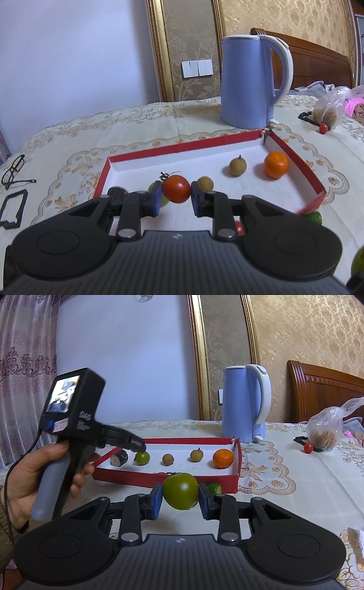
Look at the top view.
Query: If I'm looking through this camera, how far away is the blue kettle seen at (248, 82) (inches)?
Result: ~14 inches
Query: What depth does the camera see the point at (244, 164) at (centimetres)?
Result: ~25 centimetres
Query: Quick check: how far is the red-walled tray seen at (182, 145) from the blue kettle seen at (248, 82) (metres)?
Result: ~0.22 metres
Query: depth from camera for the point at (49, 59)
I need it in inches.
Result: ~27 inches
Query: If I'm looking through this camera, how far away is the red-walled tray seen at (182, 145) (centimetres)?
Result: ~31 centimetres
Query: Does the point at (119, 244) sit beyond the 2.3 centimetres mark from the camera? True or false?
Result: true
